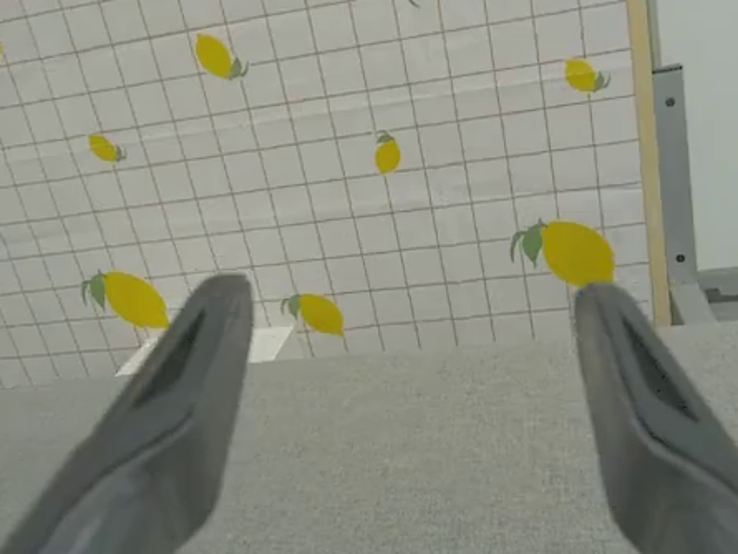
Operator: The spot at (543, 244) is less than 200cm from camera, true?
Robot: yes
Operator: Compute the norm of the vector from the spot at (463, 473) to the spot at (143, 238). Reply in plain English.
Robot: Measured in 3D, the distance from the spot at (463, 473) to the spot at (143, 238) is 780mm.
